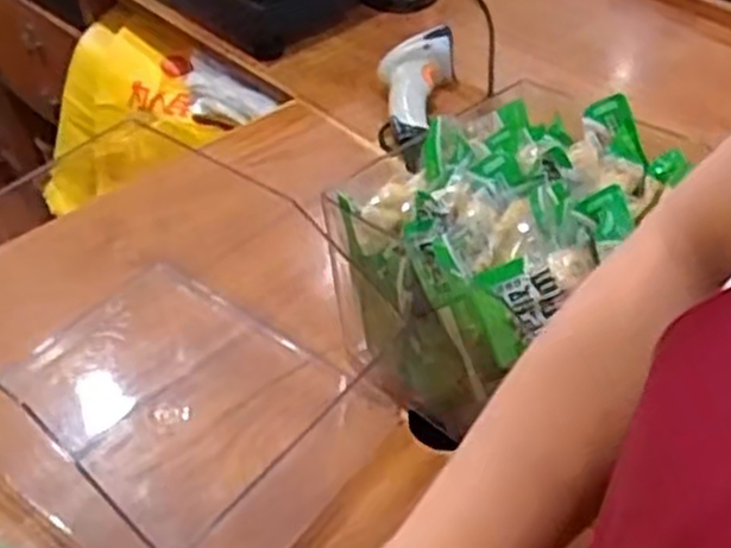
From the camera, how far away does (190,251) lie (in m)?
0.778

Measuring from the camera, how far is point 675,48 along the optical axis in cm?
108.9

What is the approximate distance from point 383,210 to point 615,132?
7.19 inches

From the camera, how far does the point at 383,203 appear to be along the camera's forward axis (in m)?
0.616

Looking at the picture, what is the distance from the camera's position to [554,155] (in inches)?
23.75

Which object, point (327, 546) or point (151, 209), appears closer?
point (327, 546)

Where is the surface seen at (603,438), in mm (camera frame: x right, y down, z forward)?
(88, 60, 343)

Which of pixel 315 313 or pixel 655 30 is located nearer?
pixel 315 313

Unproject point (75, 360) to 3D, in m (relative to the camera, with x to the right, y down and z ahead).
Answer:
(-0.211, 0.062, 0.674)

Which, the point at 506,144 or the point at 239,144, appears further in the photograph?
the point at 239,144

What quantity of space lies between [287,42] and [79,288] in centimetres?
40.8

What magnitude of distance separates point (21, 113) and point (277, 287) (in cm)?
118.8

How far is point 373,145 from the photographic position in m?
0.888

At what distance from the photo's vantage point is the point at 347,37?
41.35 inches

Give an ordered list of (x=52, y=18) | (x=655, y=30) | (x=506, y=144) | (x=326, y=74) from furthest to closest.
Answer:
(x=52, y=18) → (x=655, y=30) → (x=326, y=74) → (x=506, y=144)

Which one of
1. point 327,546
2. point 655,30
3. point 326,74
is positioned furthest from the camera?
point 655,30

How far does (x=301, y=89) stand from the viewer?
0.973 meters

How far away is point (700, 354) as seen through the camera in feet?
0.719

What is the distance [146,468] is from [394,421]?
0.567ft

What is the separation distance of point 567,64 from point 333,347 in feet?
1.784

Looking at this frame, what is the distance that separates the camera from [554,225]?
1.898 feet

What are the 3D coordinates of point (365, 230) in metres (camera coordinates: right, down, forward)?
(0.000, -0.030, 0.618)

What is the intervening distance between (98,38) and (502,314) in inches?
36.49
